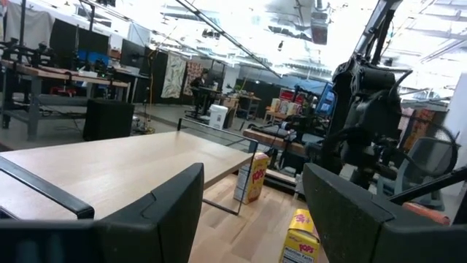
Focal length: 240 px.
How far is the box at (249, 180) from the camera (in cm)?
63.1
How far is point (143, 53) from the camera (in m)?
4.27
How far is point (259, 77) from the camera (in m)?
4.91
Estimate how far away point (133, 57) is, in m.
4.10
